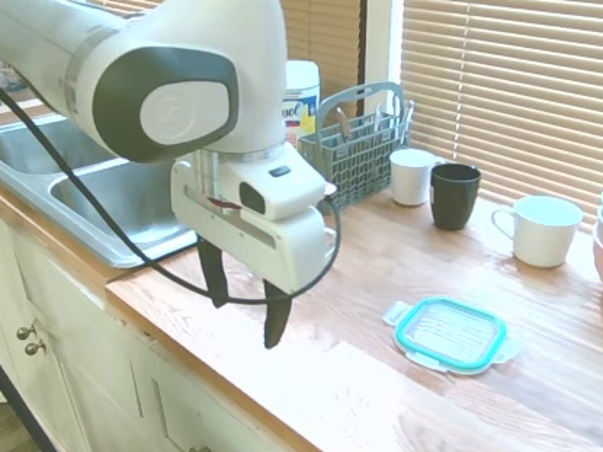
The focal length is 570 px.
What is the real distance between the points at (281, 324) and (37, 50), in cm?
32.6
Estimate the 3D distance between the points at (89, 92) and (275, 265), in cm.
21.2
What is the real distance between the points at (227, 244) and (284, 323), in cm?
10.2
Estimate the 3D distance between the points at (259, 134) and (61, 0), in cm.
18.2
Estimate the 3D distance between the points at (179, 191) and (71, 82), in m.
0.197
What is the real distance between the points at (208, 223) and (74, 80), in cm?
20.3
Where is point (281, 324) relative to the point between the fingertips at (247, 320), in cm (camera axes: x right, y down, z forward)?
4.0, 0.0, -3.9
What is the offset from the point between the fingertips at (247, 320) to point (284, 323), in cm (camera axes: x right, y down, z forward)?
4.3, -0.2, -3.6
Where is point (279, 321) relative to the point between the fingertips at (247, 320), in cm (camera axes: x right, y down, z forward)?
4.0, -0.4, -4.5
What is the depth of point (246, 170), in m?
0.477
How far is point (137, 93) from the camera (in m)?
0.378
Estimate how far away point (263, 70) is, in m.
0.447
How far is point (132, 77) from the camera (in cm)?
37.5
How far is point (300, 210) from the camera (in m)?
0.478
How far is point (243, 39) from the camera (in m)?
0.427
